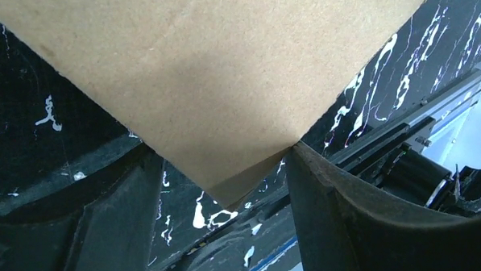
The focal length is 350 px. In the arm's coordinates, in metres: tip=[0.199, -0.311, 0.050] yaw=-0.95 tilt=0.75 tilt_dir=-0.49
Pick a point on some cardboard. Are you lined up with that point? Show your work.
Cardboard: pixel (210, 13)
Going straight down, the gripper lands at: (223, 144)
Error right in the picture: about -0.016 m
Error up in the picture: about 0.064 m
Picture right, in the arm's axes = (cos(yaw), sin(yaw)) = (cos(-0.95), sin(-0.95)) = (0.582, -0.813)
Picture up, in the arm's axes = (-sin(yaw), cos(yaw)) = (0.813, 0.582)
Move = error right * picture right + error up * picture up = -0.016 * (0.582, -0.813) + 0.064 * (0.813, 0.582) = (0.043, 0.050) m
Goal = tip + move = (0.199, -0.311) + (0.043, 0.050) = (0.242, -0.261) m
Distance to move = sqrt(0.043^2 + 0.050^2) = 0.066 m
Lined up (within 0.02 m)? 0.066 >= 0.02, so no
